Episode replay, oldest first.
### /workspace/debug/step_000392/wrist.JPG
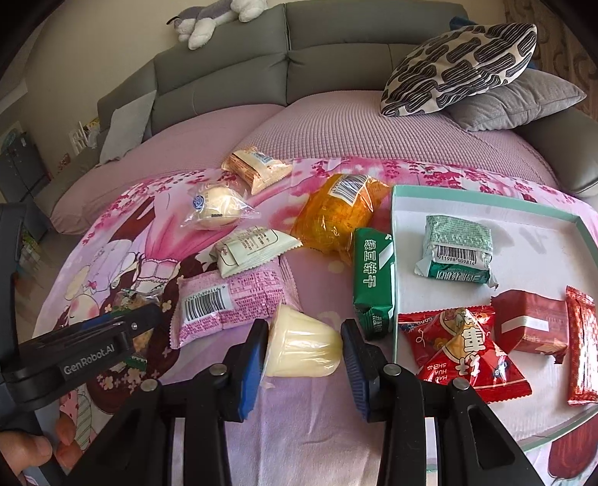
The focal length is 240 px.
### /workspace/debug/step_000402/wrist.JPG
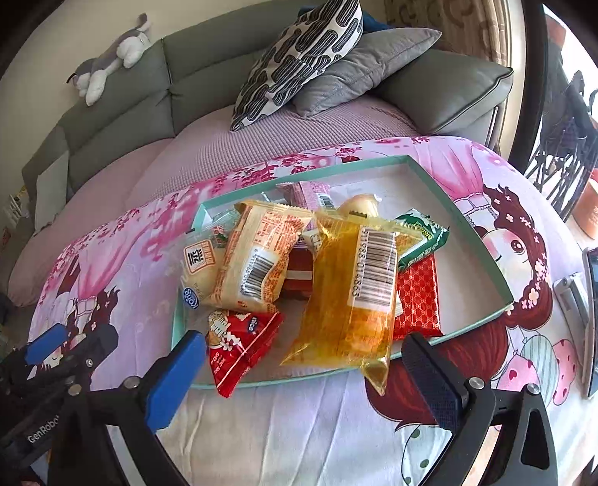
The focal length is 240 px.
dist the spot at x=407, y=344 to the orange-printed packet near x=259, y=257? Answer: 4.4 inches
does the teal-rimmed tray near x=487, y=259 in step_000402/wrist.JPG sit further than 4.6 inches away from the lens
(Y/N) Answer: Y
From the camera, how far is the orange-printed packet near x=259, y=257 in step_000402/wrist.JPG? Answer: 6.5 inches
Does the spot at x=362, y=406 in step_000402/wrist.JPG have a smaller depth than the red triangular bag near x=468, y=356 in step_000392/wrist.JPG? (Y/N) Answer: N
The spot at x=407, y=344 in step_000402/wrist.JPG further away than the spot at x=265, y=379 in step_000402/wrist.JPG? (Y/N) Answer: N
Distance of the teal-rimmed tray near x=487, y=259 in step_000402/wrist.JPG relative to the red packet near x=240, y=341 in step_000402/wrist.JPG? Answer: 8.7 inches
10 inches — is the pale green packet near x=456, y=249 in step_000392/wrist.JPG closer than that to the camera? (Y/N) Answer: Y
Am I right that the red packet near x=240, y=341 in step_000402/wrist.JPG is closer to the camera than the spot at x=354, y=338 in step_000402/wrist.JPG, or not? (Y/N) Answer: N
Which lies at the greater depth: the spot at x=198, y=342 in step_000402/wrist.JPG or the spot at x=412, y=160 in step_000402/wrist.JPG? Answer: the spot at x=412, y=160 in step_000402/wrist.JPG
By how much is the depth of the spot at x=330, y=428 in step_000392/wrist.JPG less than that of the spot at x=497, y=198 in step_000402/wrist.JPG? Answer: 4.9 inches
